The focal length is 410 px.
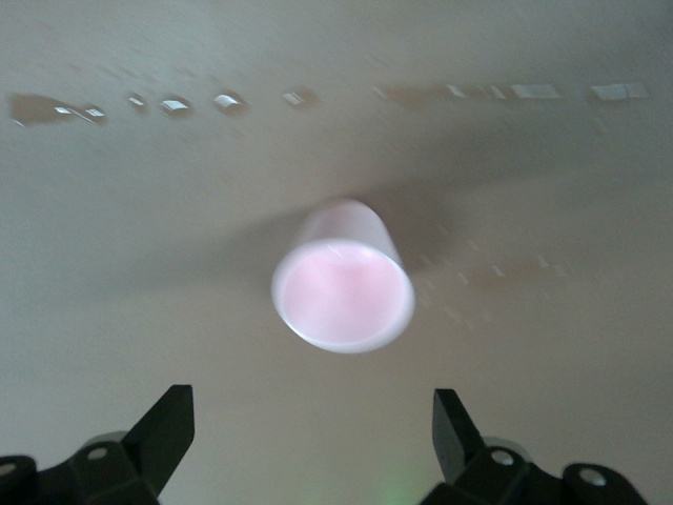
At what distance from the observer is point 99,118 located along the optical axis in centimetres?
26.6

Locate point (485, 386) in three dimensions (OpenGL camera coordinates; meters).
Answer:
(0.136, -0.122, -0.381)

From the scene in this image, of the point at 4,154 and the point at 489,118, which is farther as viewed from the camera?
the point at 4,154

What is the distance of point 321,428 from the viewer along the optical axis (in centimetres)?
41.8

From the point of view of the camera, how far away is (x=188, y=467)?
46.0 centimetres

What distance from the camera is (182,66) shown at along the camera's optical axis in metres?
0.25

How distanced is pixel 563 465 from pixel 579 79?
1.297ft

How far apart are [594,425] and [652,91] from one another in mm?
317

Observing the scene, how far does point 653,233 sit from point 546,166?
0.10 meters

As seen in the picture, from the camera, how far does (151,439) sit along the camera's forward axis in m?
0.12

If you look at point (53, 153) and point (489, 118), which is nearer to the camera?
point (489, 118)

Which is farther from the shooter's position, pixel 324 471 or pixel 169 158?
pixel 324 471

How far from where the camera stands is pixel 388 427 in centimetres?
41.4

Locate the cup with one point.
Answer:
(343, 285)

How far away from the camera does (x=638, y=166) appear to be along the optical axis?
270 millimetres

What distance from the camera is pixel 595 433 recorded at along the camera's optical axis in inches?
16.07

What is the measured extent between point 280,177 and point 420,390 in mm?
240

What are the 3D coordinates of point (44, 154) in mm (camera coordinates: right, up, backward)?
(-204, 71, -279)
